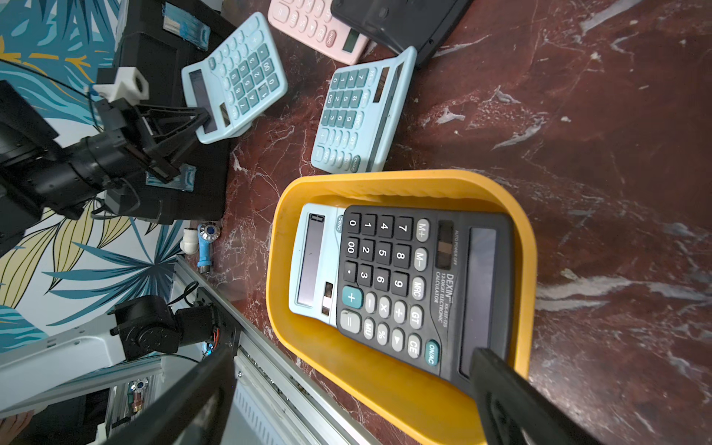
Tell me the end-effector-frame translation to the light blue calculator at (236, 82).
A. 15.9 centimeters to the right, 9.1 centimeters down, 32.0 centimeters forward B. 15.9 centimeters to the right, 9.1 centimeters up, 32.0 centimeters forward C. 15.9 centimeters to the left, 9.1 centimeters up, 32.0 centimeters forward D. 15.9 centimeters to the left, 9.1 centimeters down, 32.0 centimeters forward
C.
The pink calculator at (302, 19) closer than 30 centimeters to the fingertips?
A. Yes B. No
B.
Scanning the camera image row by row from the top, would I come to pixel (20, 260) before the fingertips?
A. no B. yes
B.
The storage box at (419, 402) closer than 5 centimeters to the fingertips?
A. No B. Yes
A.
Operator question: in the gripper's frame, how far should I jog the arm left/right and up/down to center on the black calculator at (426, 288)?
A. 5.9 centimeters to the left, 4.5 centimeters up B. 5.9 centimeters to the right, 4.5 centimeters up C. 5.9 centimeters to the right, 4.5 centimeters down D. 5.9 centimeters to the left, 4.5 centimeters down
C.
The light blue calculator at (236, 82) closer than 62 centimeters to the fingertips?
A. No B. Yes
B.
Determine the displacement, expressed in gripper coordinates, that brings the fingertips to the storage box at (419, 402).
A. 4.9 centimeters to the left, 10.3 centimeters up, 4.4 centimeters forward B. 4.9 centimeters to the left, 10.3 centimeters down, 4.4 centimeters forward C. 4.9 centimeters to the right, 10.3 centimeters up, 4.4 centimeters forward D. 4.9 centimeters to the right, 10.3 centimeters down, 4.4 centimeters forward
D.
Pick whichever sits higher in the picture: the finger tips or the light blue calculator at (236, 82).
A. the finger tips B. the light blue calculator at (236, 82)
B.
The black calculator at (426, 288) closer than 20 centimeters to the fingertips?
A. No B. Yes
B.
